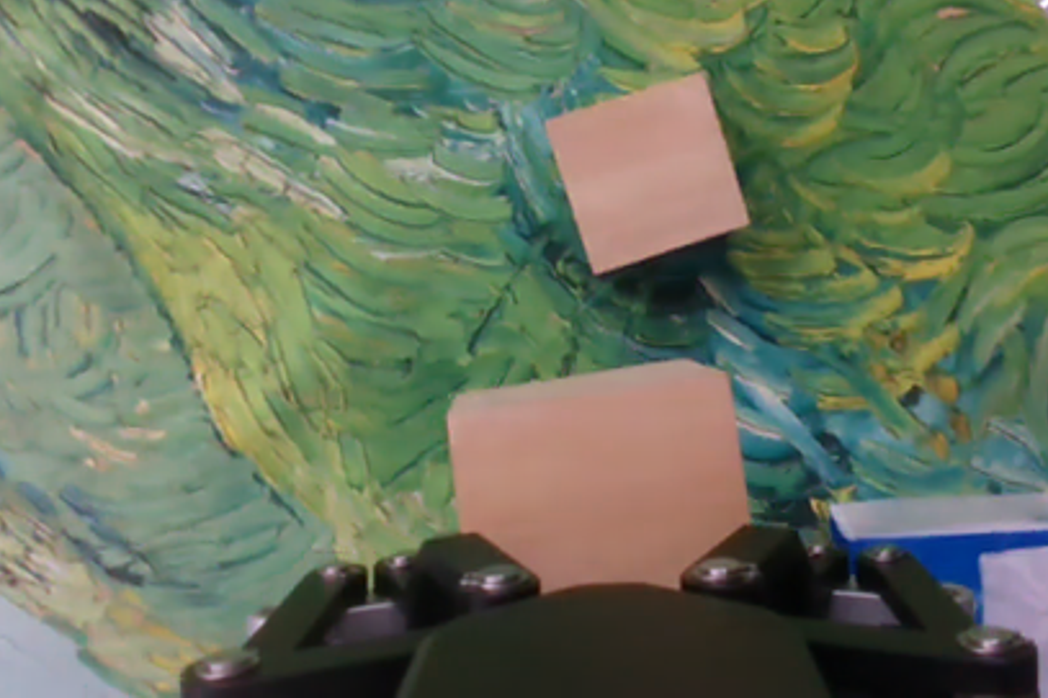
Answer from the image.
### How wide is the block near (642,158) where the fingers would close on it in millimetres?
Roughly 59mm

